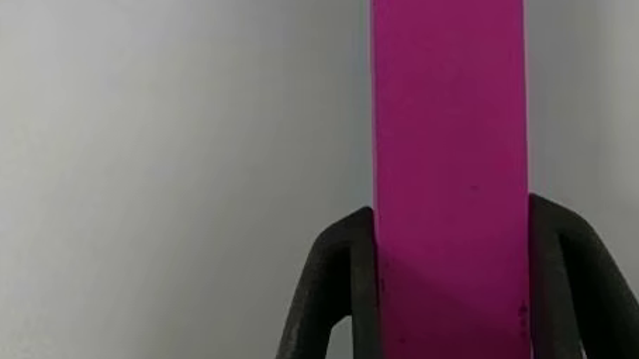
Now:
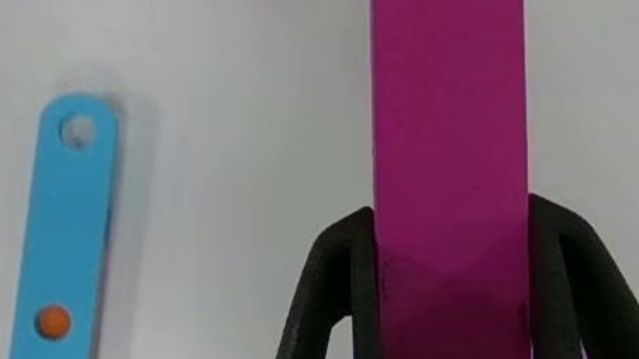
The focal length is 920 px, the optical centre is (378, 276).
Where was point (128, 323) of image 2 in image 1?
out of view
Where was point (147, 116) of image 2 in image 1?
out of view
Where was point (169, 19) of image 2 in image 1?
out of view
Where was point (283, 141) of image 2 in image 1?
out of view
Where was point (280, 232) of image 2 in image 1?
out of view
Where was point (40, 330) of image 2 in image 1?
out of view
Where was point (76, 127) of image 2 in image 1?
out of view
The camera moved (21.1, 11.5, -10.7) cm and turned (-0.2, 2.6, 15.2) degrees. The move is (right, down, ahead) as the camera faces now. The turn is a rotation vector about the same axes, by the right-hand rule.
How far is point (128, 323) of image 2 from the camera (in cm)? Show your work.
In image 1: out of view, so can't triangulate
Depth ≈ 24.9 cm
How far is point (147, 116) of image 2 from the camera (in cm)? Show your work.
In image 1: out of view, so can't triangulate
Depth ≈ 25.3 cm
